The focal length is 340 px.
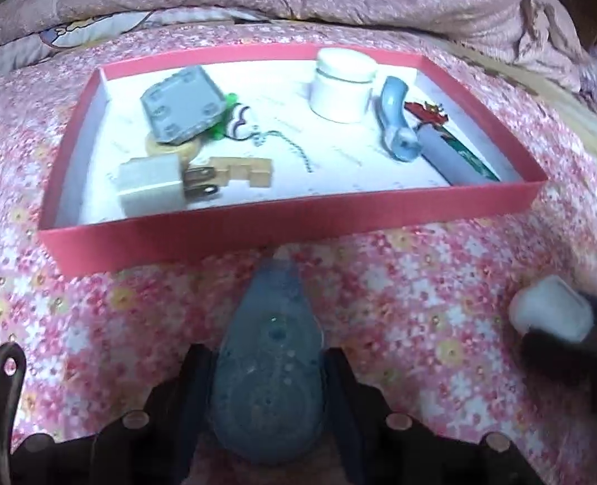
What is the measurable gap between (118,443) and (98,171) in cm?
16.3

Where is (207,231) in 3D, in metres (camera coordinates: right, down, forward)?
(-0.037, -0.005, 0.135)

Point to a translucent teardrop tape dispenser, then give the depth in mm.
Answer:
(269, 366), 101 mm

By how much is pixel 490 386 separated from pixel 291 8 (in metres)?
0.758

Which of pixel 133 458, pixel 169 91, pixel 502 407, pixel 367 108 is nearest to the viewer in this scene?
pixel 133 458

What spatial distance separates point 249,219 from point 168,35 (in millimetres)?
406

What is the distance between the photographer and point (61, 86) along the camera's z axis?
0.279m

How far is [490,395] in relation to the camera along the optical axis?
12.1 centimetres

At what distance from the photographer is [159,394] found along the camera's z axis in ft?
0.268

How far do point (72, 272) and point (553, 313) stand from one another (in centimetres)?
21.4

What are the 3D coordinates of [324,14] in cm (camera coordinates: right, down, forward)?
(6.8, -48.8, 61.2)

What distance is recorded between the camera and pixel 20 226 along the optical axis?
5.71 inches

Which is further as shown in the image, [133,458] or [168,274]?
[168,274]

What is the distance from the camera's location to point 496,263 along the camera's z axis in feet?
0.552

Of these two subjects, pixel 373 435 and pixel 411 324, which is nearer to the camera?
pixel 373 435

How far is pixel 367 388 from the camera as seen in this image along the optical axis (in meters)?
0.092

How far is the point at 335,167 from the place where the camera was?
0.638 ft

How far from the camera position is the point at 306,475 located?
0.095 meters
